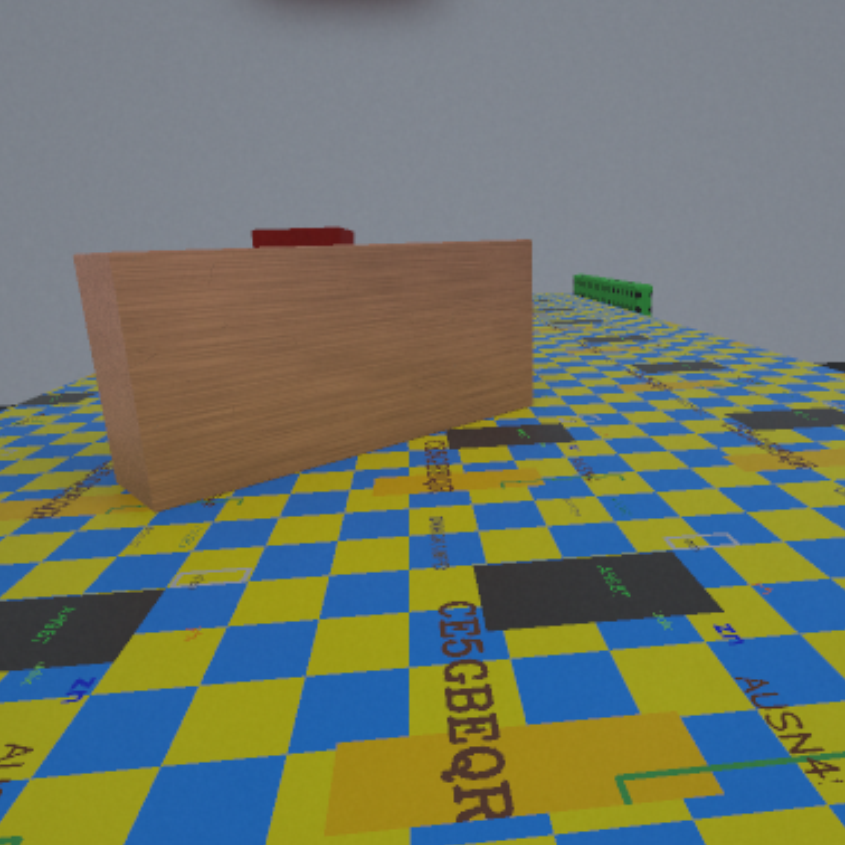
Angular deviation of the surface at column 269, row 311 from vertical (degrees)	0
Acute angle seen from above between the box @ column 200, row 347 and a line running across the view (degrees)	39
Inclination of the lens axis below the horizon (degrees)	15
